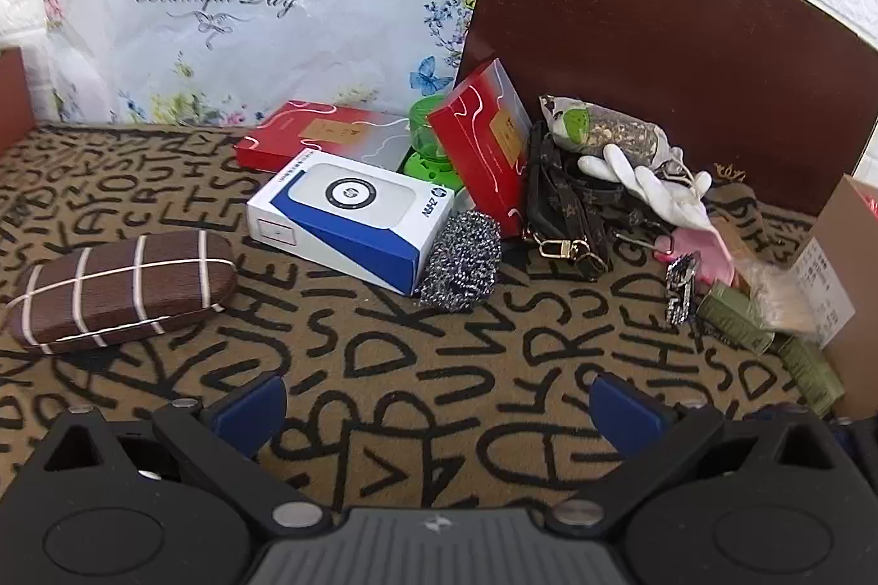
If the robot picked up the steel scrubber, which horizontal direction would it need to carry it to reach the dark wooden board at (x=669, y=38)?
right
Answer up or down. In the frame, which way is the floral bag at (x=252, y=6) from the steel scrubber?
up
which way does the white-and-blue box at (x=348, y=224) need to move to get to the white glove? left or right?
right
To reach the brown strap bag at (x=563, y=211), does the floral bag at (x=252, y=6) need to go left or right, judging by the image?
right
